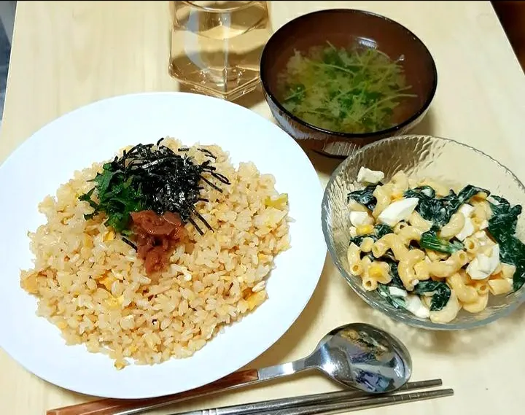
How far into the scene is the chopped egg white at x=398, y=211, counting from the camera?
48.8 cm.
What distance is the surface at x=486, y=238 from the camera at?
48.6 cm.
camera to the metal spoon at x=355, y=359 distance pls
47.8 cm.
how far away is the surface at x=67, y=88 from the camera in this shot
63.0 cm.
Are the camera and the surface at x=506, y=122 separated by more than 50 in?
No.
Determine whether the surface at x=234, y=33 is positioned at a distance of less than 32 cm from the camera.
No.
